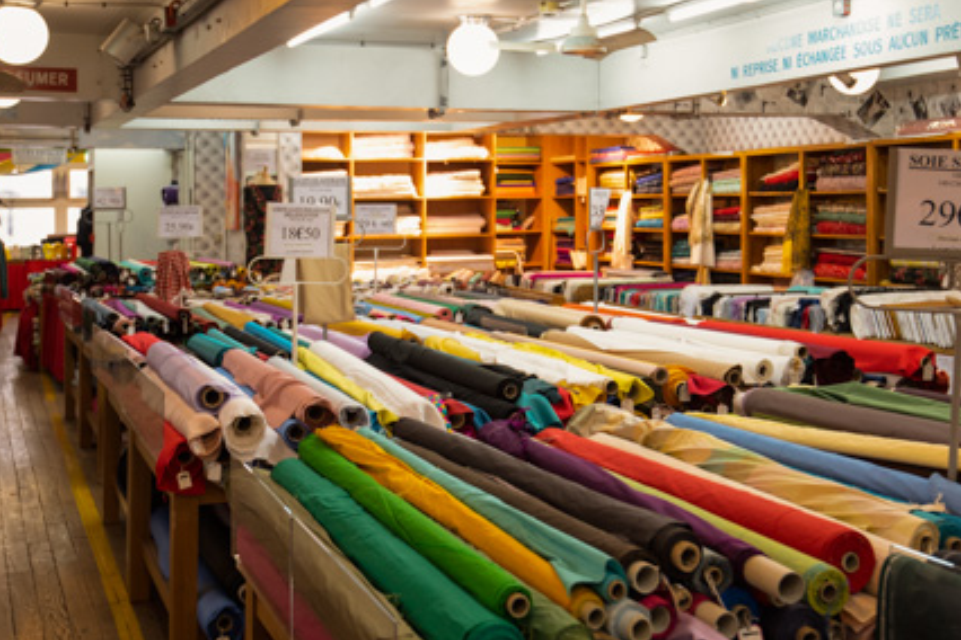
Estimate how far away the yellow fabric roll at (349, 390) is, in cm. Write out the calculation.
Edge pixels: (298, 348), (390, 423)
True size ≈ 41.6 cm
Size in pixels = sqrt((390 - 298)^2 + (423 - 348)^2) = 119 px
Focal length ≈ 1250 px
Distance from the camera = focal length * true size / size in pixels = 1250 * 41.6 / 119 = 437.0 cm
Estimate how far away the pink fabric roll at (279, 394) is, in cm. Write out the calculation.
Edge pixels: (224, 354), (336, 421)
True size ≈ 42.9 cm
Size in pixels = sqrt((336 - 224)^2 + (421 - 354)^2) = 131 px
Distance from the camera = focal length * true size / size in pixels = 1250 * 42.9 / 131 = 409.4 cm
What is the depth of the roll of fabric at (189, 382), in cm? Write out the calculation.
Edge pixels: (151, 345), (221, 407)
True size ≈ 33.0 cm
Size in pixels = sqrt((221 - 151)^2 + (407 - 345)^2) = 94 px
Distance from the camera = focal length * true size / size in pixels = 1250 * 33.0 / 94 = 438.8 cm
